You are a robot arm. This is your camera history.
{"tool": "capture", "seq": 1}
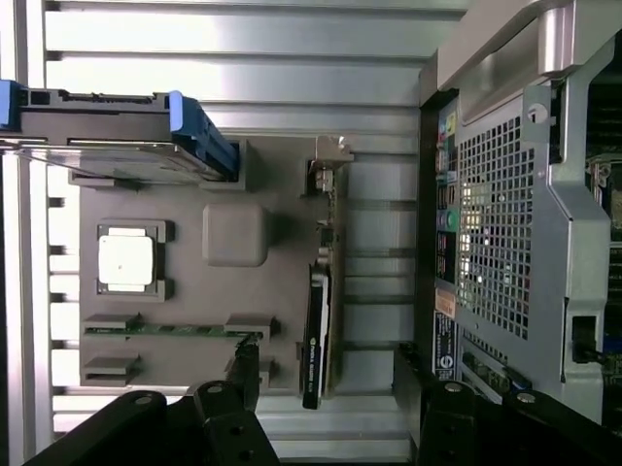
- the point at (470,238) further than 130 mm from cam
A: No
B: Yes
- B
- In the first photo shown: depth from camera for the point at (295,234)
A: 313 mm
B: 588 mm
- A
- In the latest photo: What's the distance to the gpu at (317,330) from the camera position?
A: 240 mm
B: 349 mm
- A
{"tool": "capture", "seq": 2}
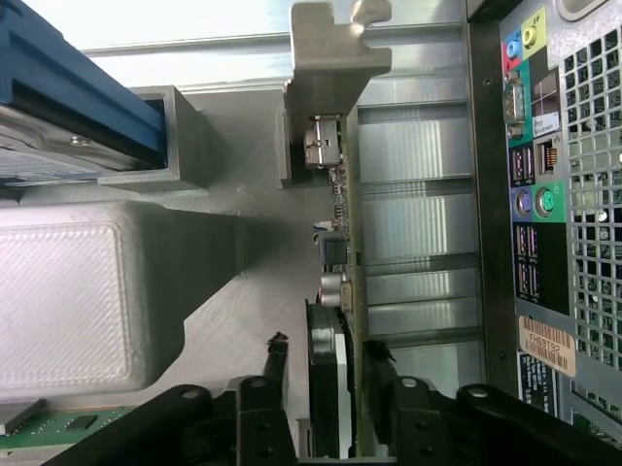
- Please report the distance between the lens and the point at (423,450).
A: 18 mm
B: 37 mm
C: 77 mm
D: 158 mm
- C
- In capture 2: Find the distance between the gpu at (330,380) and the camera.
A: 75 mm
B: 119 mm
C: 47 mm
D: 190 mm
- B
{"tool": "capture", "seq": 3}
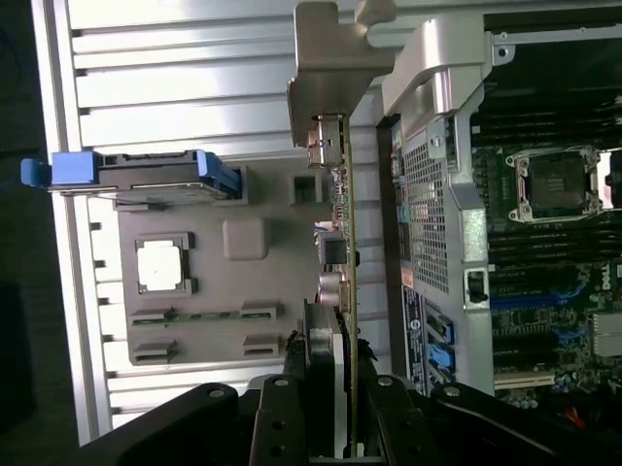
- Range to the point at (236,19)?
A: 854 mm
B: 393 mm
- B
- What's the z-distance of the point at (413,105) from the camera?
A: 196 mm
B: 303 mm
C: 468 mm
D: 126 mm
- B
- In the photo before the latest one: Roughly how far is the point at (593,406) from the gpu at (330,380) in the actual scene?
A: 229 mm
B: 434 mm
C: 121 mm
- C
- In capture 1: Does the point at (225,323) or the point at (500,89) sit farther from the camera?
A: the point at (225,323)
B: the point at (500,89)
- A
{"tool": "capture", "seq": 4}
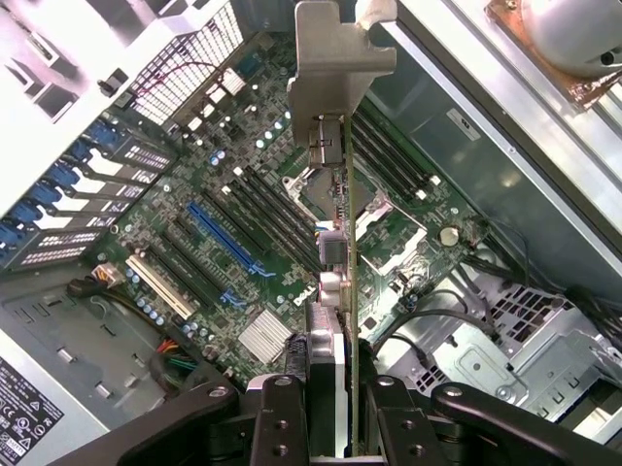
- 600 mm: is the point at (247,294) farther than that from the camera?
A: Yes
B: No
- B
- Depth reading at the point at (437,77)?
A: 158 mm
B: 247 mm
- B
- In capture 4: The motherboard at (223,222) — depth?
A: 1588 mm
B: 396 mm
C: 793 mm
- B
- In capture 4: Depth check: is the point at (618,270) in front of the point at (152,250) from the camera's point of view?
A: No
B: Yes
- B
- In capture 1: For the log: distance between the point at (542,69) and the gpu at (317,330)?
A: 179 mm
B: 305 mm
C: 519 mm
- A
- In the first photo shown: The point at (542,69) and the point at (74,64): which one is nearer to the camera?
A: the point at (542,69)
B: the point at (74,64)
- A
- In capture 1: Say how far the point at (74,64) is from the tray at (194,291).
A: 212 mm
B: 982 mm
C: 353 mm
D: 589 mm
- A
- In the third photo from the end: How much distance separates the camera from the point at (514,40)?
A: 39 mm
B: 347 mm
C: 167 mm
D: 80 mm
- C
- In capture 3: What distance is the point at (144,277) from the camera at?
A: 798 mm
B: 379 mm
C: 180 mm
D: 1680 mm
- B
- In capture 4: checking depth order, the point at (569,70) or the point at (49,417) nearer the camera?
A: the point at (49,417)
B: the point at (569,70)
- A
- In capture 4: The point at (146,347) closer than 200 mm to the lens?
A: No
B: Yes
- A
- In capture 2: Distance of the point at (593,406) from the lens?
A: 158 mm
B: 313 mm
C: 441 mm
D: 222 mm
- A
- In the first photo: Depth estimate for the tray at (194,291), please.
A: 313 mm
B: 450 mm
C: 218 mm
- A
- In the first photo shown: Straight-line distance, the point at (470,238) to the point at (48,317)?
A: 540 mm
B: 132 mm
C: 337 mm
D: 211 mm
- C
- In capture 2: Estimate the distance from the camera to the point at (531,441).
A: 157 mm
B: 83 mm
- B
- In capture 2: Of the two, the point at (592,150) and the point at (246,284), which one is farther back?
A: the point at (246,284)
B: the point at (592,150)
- A
